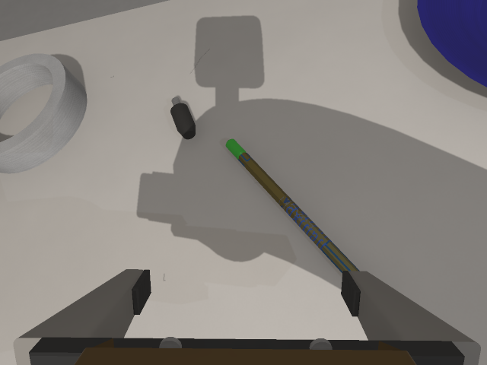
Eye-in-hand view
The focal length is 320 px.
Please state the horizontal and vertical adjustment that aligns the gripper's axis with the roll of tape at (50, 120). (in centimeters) 13.7 cm left and 5.8 cm up should do it.
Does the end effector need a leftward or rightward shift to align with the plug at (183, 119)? The answer is left.
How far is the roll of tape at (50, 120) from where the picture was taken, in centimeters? 22.5 cm from the camera.
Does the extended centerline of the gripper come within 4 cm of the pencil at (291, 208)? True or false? true
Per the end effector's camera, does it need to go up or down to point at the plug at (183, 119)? Camera frame says up.
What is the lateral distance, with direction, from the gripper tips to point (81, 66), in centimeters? Around 14.2 cm left.
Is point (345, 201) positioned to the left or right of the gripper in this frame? Should be right.
